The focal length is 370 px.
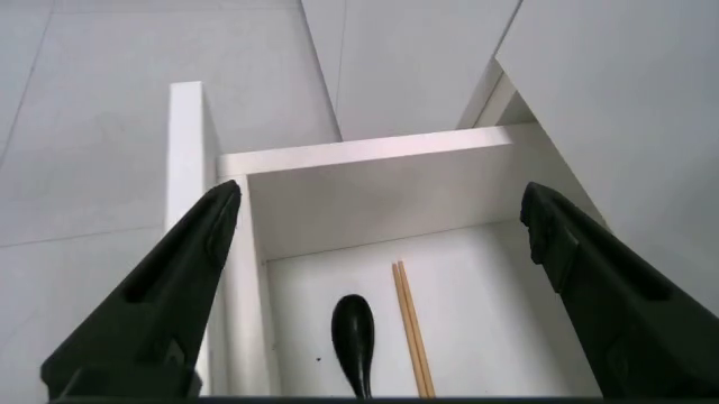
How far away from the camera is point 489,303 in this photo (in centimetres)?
32.9

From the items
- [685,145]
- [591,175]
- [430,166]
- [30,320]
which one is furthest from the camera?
[30,320]

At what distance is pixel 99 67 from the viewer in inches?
38.55

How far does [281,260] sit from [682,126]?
29.1 centimetres

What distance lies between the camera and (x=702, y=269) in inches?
5.73

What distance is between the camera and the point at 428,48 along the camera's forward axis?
353 mm

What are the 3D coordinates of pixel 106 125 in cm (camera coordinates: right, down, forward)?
(-59.9, -18.6, 87.2)

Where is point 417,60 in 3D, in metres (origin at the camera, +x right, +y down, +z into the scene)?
(0.064, -0.148, 0.378)

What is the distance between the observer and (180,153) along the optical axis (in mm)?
185

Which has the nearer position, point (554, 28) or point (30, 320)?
point (554, 28)

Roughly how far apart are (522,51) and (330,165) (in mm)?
142

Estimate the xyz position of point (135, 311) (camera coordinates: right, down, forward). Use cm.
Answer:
(-4.2, 2.1, 7.0)

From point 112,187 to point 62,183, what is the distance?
11.2 cm

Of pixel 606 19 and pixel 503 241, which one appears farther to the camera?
pixel 503 241

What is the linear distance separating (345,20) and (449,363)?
1.906 ft

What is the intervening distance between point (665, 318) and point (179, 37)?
1.23m

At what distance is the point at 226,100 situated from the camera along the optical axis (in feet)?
3.00

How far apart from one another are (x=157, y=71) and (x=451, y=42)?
924 mm

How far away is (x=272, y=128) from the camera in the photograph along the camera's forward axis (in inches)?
34.09

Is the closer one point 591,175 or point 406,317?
point 591,175

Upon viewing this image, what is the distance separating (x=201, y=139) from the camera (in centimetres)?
19.1

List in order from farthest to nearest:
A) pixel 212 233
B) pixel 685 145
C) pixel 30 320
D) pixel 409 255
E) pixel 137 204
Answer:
pixel 137 204 → pixel 30 320 → pixel 409 255 → pixel 685 145 → pixel 212 233

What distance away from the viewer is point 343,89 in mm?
721
